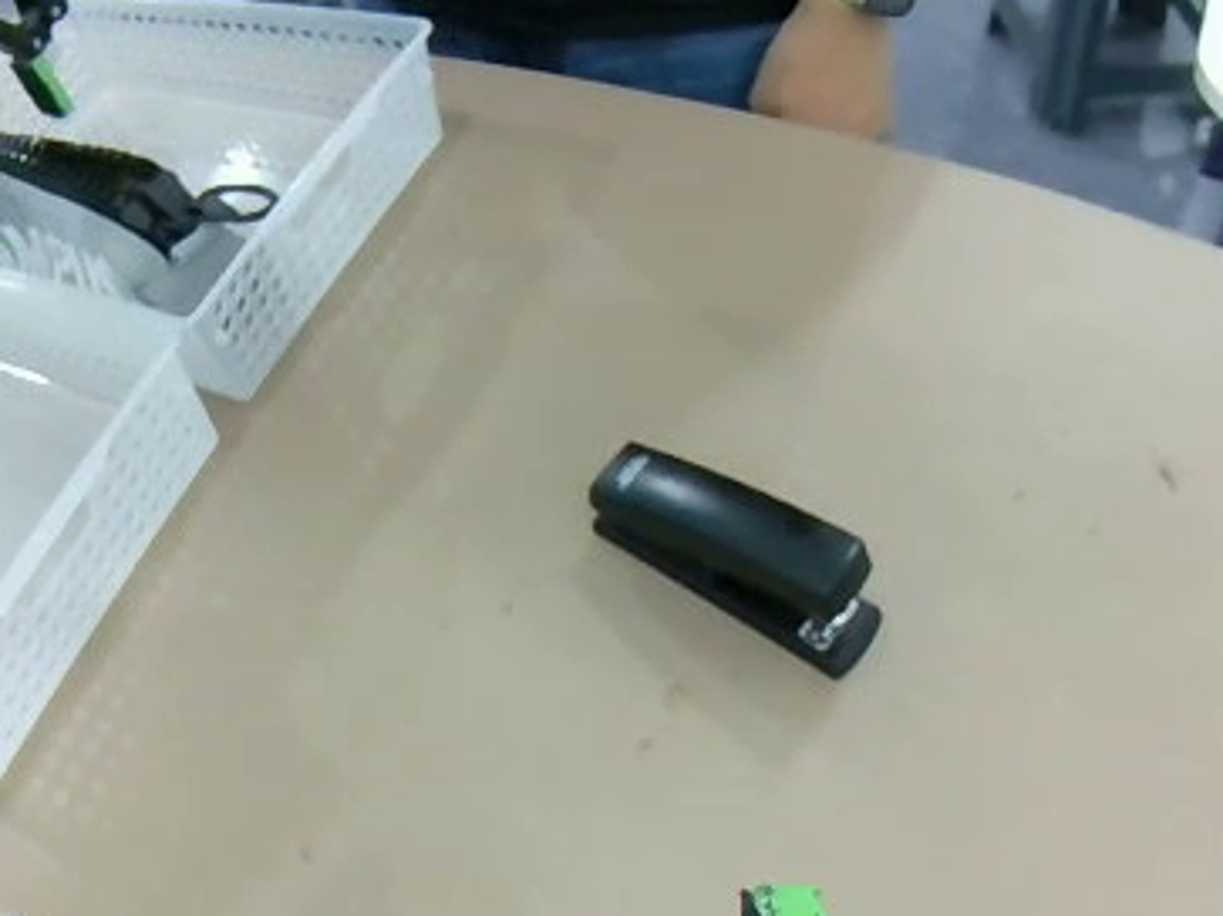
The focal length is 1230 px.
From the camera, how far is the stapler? approx. 42.7 centimeters
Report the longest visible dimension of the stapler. approx. 11.9 centimeters
